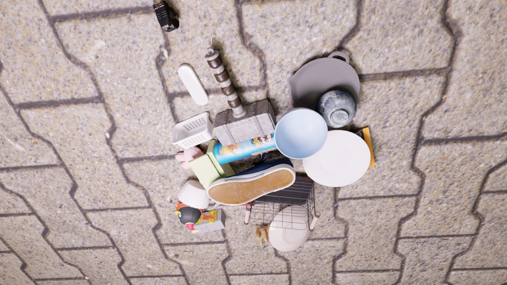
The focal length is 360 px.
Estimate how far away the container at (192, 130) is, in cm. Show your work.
Edge pixels: (172, 140), (212, 124)
Actual span across the view ≈ 13.2 cm
Apparent span = sqrt((212 - 172)^2 + (140 - 124)^2) = 43 px
Distance from the camera = focal length * actual span / apparent span = 360 * 13.2 / 43 = 110.5 cm
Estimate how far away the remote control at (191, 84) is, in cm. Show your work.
Edge pixels: (181, 64), (205, 104)
Actual span across the view ≈ 13.4 cm
Apparent span = sqrt((205 - 181)^2 + (104 - 64)^2) = 47 px
Distance from the camera = focal length * actual span / apparent span = 360 * 13.4 / 47 = 102.6 cm
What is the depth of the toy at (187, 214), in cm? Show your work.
Edge pixels: (176, 208), (200, 216)
Actual span across the view ≈ 9.5 cm
Apparent span = sqrt((200 - 176)^2 + (216 - 208)^2) = 25 px
Distance from the camera = focal length * actual span / apparent span = 360 * 9.5 / 25 = 136.8 cm
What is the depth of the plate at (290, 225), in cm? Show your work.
Edge pixels: (290, 205), (290, 251)
Actual span across the view ≈ 17.0 cm
Apparent span = 251 - 205 = 46 px
Distance from the camera = focal length * actual span / apparent span = 360 * 17.0 / 46 = 133.0 cm
